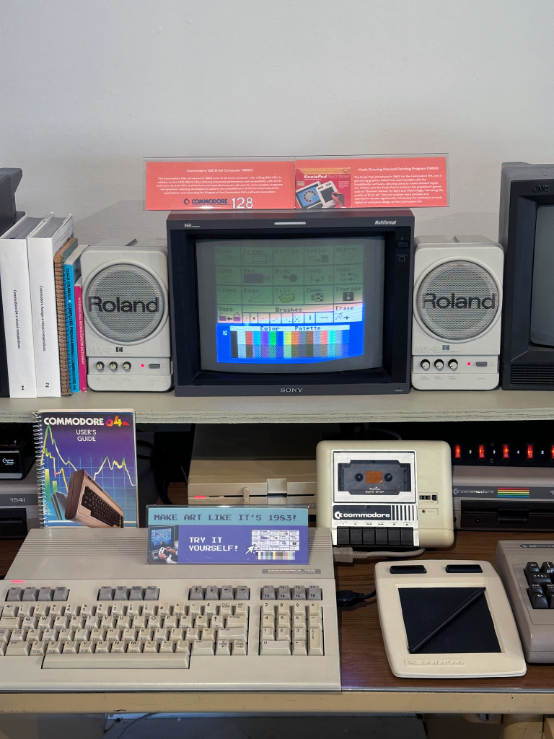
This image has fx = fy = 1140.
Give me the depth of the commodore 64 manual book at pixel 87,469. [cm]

161.4

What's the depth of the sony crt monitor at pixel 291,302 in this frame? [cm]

158.2

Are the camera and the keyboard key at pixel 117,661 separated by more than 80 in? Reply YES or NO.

NO

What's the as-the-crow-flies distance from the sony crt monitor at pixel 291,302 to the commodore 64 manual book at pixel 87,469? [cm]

37.2

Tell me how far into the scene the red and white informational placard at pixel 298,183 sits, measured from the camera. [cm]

159.0

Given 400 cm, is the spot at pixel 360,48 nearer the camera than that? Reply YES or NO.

YES

